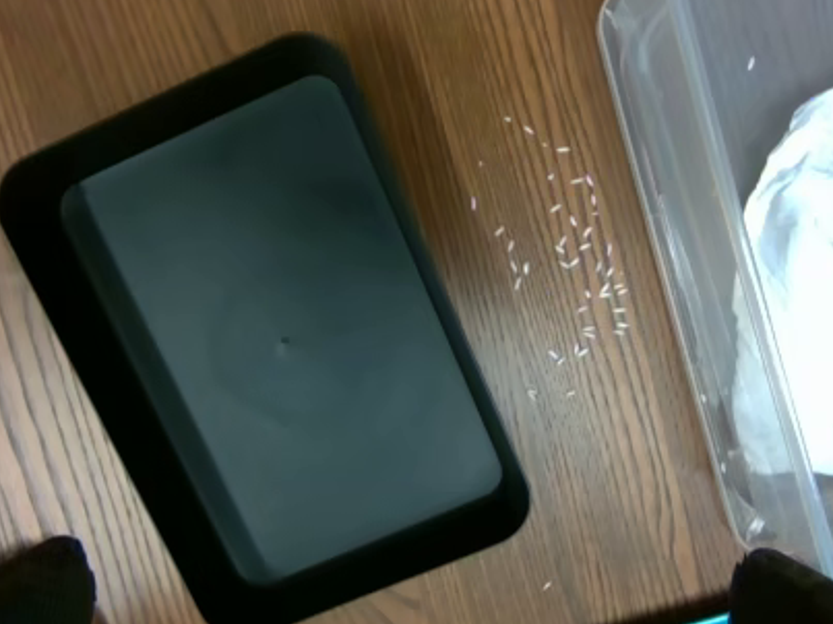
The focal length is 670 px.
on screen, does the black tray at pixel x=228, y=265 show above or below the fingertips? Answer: above
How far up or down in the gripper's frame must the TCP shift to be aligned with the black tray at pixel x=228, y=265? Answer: down 0.053 m
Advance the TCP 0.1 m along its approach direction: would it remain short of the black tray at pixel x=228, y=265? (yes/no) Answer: yes
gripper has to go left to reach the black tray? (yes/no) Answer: yes
